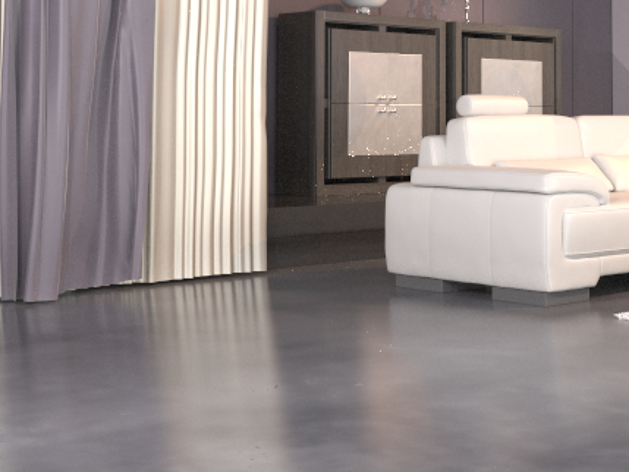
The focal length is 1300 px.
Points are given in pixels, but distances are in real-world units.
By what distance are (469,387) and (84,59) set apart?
254cm

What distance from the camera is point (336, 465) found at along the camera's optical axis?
112 inches

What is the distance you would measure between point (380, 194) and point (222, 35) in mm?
2017

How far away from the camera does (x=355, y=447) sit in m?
3.00

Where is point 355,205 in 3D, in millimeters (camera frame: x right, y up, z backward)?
(217, 160, -6886)

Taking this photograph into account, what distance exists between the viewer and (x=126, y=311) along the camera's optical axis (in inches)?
201

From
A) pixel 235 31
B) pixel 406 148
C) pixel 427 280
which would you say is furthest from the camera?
pixel 406 148

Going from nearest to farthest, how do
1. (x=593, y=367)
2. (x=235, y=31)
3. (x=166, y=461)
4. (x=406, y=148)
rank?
(x=166, y=461) < (x=593, y=367) < (x=235, y=31) < (x=406, y=148)

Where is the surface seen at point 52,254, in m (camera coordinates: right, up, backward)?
(-1.06, -0.07, -5.35)

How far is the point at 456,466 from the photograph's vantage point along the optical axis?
283 cm

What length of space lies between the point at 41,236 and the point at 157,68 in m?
0.97

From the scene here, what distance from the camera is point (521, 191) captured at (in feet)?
17.3

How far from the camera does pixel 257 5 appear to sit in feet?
20.3

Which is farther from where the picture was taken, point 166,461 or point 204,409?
point 204,409

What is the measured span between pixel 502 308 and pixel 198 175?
1650mm

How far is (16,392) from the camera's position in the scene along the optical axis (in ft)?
11.9

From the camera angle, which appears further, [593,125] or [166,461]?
[593,125]

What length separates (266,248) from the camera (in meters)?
6.32

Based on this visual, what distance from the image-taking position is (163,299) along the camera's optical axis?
214 inches

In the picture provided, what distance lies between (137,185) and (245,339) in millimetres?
1387

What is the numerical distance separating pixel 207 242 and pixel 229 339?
65.9 inches

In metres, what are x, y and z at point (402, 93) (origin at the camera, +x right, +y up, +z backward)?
(0.54, 0.87, -7.88)

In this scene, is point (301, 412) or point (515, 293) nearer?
point (301, 412)
